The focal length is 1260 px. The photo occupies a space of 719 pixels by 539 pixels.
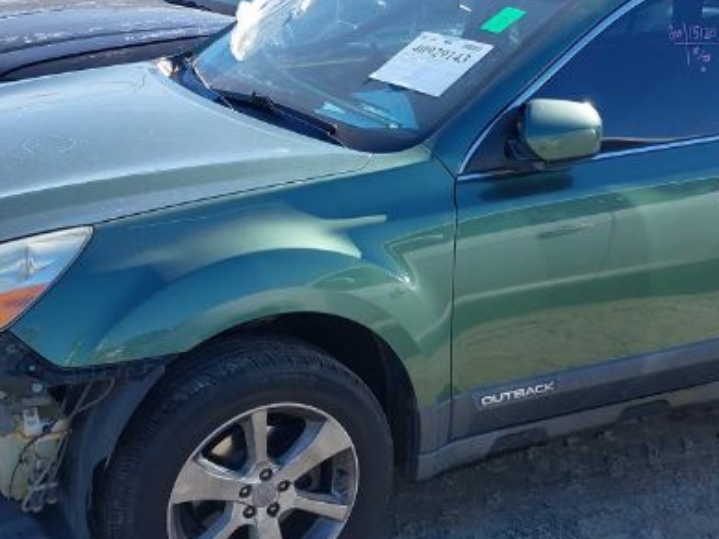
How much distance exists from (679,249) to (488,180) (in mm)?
716

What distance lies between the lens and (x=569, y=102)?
3449mm

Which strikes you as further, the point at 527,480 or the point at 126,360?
the point at 527,480

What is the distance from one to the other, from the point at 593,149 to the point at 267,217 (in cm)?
93

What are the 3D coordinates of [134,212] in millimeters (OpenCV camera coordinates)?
(-548, -139, 3114)

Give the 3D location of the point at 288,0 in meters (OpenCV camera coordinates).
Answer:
(-0.26, -0.97, 4.61)

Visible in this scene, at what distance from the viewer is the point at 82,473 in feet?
10.1

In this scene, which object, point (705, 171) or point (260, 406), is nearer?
point (260, 406)

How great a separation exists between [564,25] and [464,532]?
1.58m

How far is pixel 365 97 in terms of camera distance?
3735 mm

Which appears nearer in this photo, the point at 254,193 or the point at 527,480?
the point at 254,193

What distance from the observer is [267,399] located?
10.4ft

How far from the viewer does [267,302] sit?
10.3ft

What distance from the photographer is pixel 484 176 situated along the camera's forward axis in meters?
3.44

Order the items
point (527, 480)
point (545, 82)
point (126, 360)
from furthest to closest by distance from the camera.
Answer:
1. point (527, 480)
2. point (545, 82)
3. point (126, 360)

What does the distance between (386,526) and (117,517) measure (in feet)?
3.62

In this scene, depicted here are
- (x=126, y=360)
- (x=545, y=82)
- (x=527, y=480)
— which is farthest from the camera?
(x=527, y=480)

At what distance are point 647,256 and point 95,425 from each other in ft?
5.52

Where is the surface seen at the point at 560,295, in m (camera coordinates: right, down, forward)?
(0.58, 0.07, 3.59)

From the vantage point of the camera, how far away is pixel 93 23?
6432 millimetres

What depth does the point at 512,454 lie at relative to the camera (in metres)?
4.42

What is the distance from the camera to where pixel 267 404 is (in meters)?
3.19

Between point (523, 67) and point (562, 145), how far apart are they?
0.31 meters
